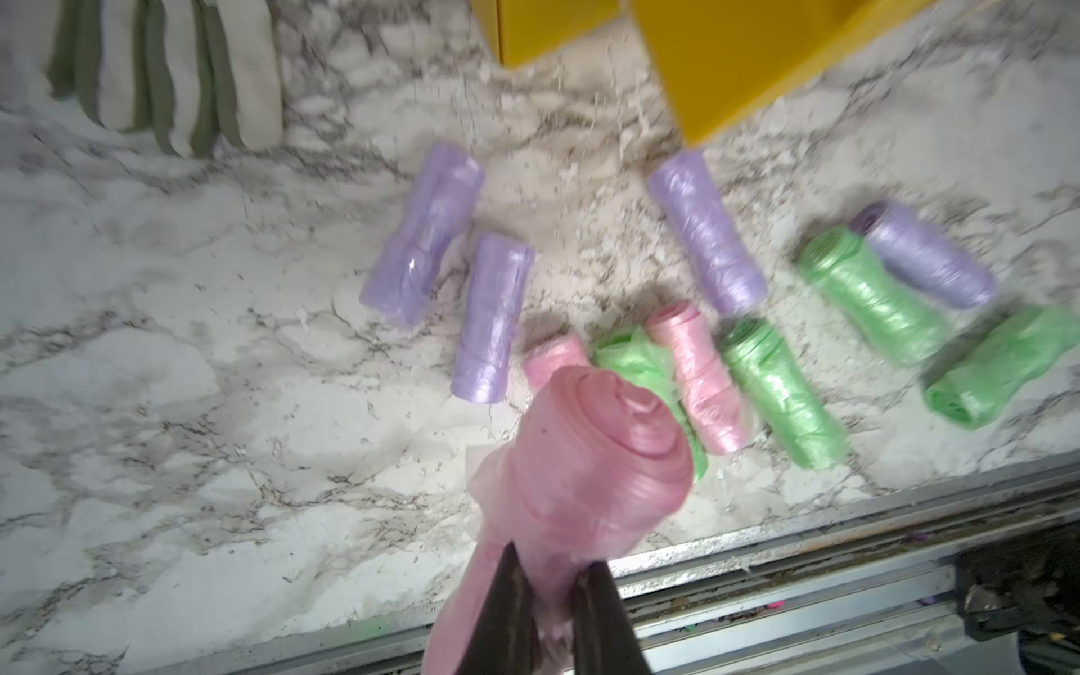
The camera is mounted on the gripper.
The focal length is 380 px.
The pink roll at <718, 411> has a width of 0.04 metres.
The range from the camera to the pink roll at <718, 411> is 0.25 metres.
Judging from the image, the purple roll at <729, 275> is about 0.10 metres long.
